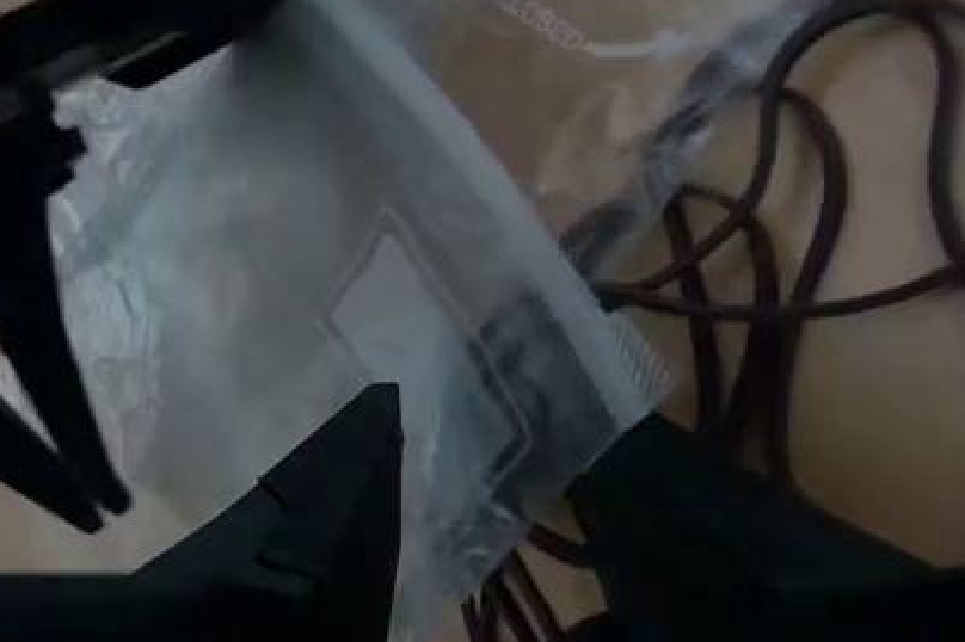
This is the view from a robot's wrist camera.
Give the two-axis move, ignoring depth, that centers the gripper on the zip bag at (354, 268).
A. right: 2.2 centimeters, up: 0.5 centimeters
B. left: 2.2 centimeters, up: 0.5 centimeters

B

How far back from the lens is the zip bag at (354, 268)?
A. 31.8 centimeters
B. 11.1 centimeters
C. 22.4 centimeters
D. 15.8 centimeters

D

